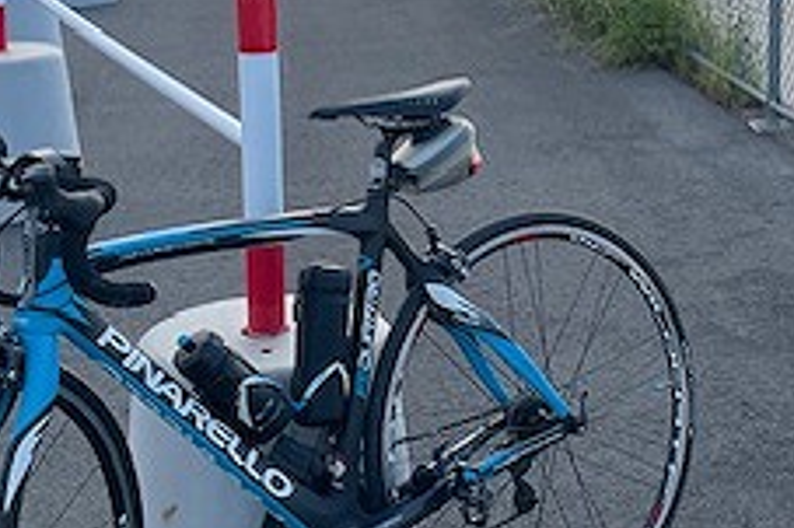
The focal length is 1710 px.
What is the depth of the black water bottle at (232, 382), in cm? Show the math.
Opposite edges: (176, 345), (284, 429)
True size ≈ 24.8 cm
Size in the image = √((284 - 176)² + (429 - 345)²) = 137 px
Depth = focal length · true size / size in the image = 1710 · 24.8 / 137 = 309.5 cm
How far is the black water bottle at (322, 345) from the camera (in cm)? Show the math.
Opposite edges: (328, 265), (317, 426)
True size ≈ 30.2 cm
Size in the image = √((328 - 317)² + (426 - 265)²) = 161 px
Depth = focal length · true size / size in the image = 1710 · 30.2 / 161 = 320.8 cm
